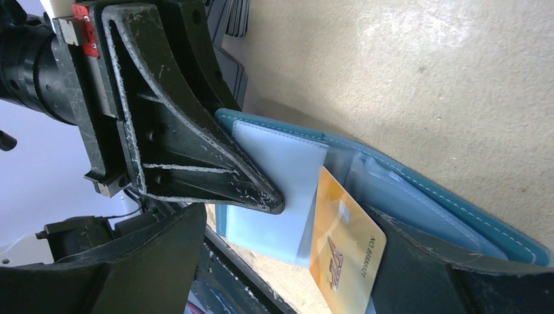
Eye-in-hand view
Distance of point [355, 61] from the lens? approx. 0.133m
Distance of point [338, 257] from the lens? approx. 0.143m
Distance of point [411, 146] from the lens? approx. 0.125m
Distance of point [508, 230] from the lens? approx. 0.103m
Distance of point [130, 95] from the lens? approx. 0.130m
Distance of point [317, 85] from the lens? approx. 0.154m
